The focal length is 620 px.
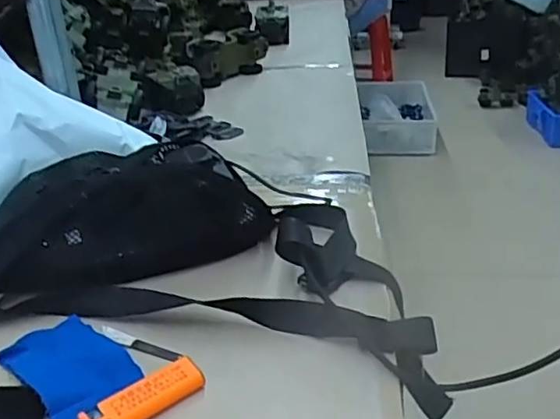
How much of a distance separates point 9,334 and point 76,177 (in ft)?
0.45

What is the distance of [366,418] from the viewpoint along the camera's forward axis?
0.39 m

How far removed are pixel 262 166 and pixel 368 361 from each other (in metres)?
0.43

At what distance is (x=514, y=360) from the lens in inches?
78.47

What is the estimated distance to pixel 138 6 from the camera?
1065 mm

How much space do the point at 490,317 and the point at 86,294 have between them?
1691 mm

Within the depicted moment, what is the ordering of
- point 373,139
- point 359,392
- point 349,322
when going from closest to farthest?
1. point 359,392
2. point 349,322
3. point 373,139

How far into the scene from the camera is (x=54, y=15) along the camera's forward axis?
739 millimetres

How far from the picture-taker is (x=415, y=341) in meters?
0.45

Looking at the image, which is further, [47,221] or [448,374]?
[448,374]

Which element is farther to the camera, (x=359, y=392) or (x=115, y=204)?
(x=115, y=204)

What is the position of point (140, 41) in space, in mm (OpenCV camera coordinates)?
(-248, -299, 1103)

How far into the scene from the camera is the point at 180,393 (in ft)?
1.32

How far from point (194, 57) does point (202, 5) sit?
1.539 ft

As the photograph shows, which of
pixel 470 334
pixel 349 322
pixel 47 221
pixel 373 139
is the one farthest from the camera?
pixel 373 139

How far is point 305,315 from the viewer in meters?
0.46

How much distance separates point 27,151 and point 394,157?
2388 mm

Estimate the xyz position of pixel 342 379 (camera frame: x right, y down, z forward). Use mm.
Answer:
(42, 114, 420)

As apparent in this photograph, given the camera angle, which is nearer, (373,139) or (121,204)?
(121,204)

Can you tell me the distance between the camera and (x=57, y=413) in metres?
0.38

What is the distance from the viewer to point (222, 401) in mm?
406

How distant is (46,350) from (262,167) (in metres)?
0.43

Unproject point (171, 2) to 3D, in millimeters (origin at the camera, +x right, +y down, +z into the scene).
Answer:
(-251, -478, 1433)
